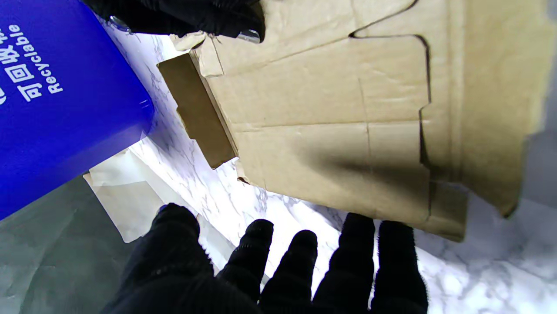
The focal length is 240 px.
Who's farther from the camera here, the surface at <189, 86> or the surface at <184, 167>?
the surface at <184, 167>
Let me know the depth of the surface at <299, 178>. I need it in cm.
around 14.8 centimeters
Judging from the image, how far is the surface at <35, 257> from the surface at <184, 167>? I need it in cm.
around 54.3 centimeters
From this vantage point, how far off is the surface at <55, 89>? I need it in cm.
around 25.4 centimeters
